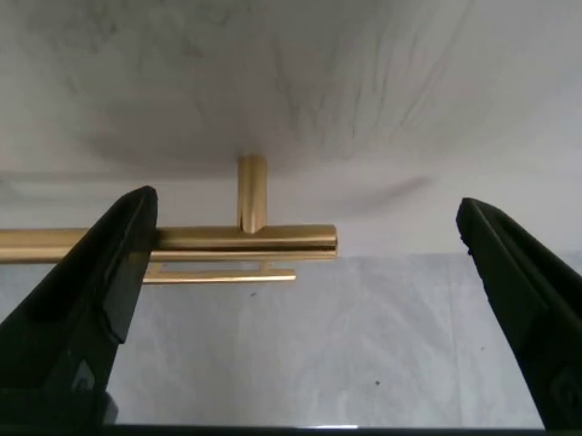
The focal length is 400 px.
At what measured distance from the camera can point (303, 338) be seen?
537 millimetres

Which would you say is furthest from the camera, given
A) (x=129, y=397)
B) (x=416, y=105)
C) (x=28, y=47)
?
(x=129, y=397)

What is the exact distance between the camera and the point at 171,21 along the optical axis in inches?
3.33

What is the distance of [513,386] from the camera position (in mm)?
559

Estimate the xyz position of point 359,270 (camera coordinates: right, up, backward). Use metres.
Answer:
(0.095, -0.073, -0.554)

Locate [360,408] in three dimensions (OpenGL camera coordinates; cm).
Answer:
(9.4, -25.9, -53.9)

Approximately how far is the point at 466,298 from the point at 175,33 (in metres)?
0.571

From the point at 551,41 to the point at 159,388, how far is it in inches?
21.32

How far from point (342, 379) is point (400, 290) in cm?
14.6

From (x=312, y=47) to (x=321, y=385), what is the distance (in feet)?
1.692

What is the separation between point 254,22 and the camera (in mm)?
87

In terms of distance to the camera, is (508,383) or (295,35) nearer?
(295,35)

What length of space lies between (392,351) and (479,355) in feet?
0.414

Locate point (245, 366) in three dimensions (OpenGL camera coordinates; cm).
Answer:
(-6.1, -19.7, -52.5)

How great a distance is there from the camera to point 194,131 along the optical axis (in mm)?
136

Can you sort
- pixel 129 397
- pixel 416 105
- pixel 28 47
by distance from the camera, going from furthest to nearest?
pixel 129 397 → pixel 416 105 → pixel 28 47

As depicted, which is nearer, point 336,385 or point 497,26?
point 497,26

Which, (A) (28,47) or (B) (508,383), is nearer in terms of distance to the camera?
(A) (28,47)

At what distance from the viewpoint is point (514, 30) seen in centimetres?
9.4

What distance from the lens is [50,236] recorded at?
12.9cm

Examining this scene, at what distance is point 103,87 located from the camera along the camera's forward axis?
10.8cm

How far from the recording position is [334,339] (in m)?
0.542
